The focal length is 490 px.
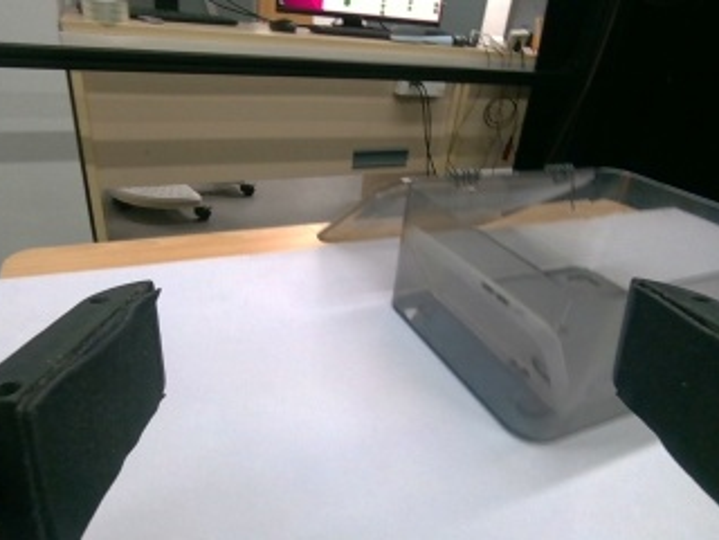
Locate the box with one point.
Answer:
[578,280]

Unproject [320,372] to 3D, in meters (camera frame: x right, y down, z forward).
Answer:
(-0.025, 0.064, 0.307)

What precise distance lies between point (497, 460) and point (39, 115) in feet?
4.28

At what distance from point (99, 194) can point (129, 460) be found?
127.5cm

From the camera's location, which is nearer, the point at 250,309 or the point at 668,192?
the point at 250,309

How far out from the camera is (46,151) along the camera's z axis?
1.18 meters

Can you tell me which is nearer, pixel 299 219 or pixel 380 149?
pixel 380 149

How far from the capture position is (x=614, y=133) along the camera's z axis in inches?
61.20

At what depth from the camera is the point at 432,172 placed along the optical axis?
1.79 meters

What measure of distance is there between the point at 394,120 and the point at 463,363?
140.7 cm

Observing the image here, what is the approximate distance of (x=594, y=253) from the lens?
1.557ft

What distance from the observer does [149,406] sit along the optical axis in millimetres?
85

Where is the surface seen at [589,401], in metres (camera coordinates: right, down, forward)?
(0.127, 0.073, 0.276)

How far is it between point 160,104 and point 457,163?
3.416 ft

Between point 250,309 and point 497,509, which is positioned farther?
point 250,309

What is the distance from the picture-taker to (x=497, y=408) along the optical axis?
287 millimetres

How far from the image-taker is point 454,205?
0.39 metres

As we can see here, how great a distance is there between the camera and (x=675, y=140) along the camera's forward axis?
145.9 cm
